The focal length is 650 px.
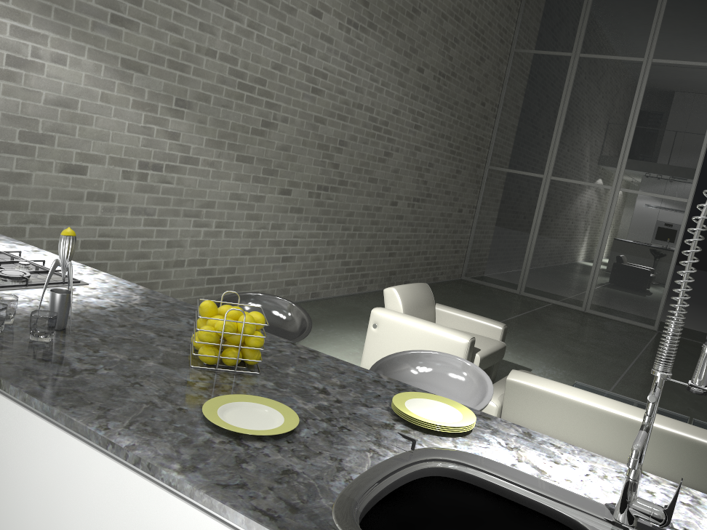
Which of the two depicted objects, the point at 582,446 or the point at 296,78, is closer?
the point at 582,446

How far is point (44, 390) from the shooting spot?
1.39m

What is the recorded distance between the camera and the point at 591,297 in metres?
10.4

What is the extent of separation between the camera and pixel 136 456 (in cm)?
119

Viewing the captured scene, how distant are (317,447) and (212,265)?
4614 mm

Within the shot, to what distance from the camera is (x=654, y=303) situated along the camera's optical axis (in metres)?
9.91

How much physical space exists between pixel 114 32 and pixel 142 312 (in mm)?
3028

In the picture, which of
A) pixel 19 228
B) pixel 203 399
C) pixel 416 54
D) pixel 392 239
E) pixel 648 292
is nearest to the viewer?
pixel 203 399

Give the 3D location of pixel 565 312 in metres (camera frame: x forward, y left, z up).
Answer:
(9.98, -3.27, -0.74)

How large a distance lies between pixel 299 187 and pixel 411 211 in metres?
2.78

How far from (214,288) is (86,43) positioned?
2.41 meters

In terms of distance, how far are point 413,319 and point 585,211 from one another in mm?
6515

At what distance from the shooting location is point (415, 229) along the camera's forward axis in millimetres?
9357

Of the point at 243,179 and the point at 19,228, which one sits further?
the point at 243,179

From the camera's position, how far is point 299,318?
288 centimetres

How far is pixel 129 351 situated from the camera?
173 cm

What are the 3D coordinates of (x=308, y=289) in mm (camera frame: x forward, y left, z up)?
(7289, 506, -279)

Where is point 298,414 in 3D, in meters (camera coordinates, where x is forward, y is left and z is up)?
(1.52, 0.13, -0.35)

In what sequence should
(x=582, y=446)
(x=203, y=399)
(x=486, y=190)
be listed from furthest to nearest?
(x=486, y=190), (x=582, y=446), (x=203, y=399)

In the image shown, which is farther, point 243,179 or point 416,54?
point 416,54

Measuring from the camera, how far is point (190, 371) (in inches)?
65.7

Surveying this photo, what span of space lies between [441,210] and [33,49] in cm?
691

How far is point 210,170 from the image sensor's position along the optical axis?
551 cm
